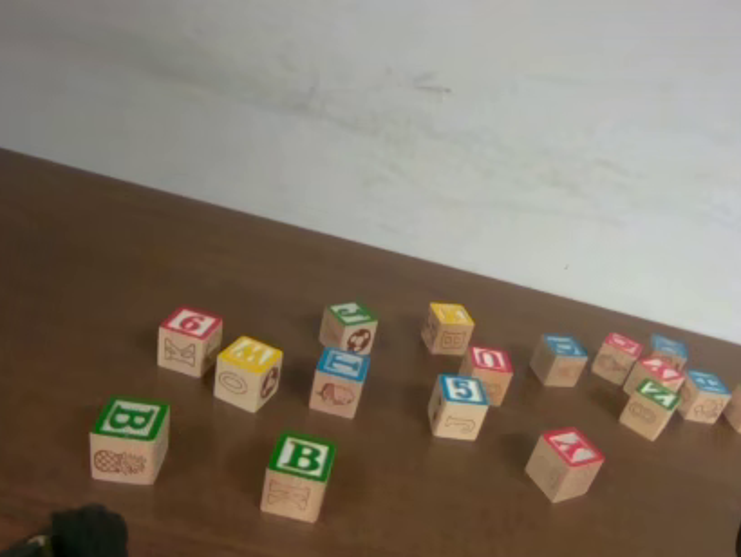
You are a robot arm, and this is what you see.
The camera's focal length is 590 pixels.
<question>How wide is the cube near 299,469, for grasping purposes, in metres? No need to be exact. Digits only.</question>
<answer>0.03</answer>
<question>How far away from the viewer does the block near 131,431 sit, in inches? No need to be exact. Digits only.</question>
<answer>11</answer>
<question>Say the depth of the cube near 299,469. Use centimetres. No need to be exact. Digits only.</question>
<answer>29</answer>
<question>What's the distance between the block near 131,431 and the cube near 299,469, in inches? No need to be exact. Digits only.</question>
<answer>3</answer>
